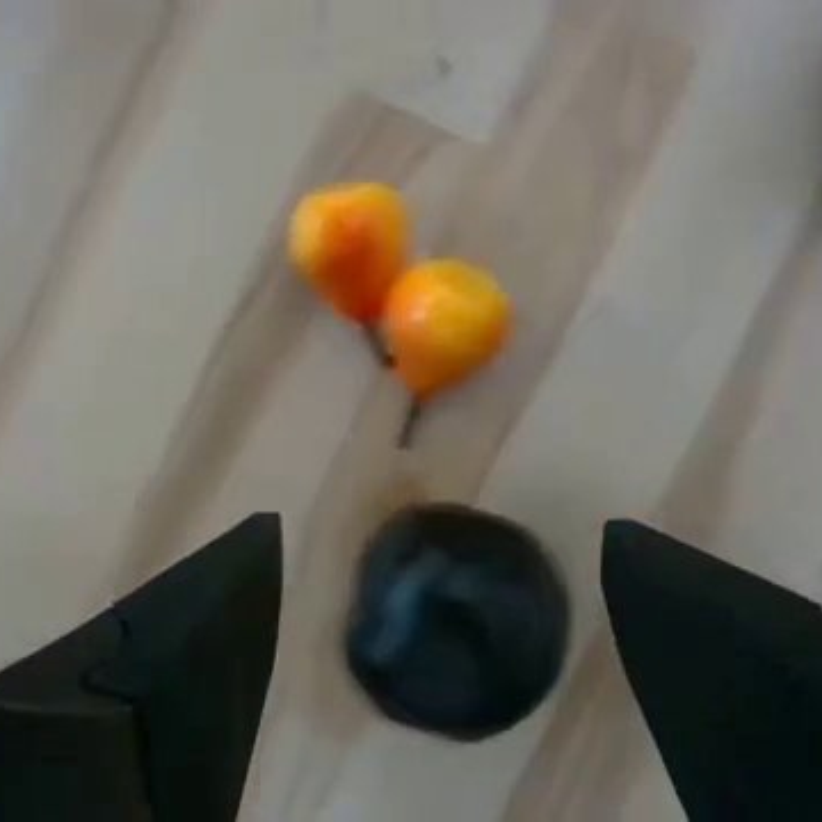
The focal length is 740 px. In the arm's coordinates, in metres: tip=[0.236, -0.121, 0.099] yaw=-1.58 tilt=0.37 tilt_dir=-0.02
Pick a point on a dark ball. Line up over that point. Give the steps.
Dark ball: pixel (457, 615)
Going straight down, the gripper lands at: (418, 504)
Gap right in the picture: about 0.007 m
Gap up in the picture: about -0.021 m
Picture right, in the arm's axes = (cos(yaw), sin(yaw)) = (cos(-1.58), sin(-1.58)) = (-0.009, -1.000)
Picture up, in the arm's axes = (-sin(yaw), cos(yaw)) = (1.000, -0.009)
Move = gap right * picture right + gap up * picture up = 0.007 * (-0.009, -1.000) + (-0.021) * (1.000, -0.009) = (-0.021, -0.007) m
Target = tip + move = (0.236, -0.121) + (-0.021, -0.007) = (0.215, -0.128) m
Length of the move = sqrt((-0.021)^2 + (-0.007)^2) = 0.022 m
Lined up before the move (within 0.02 m)? 0.022 >= 0.02, so no
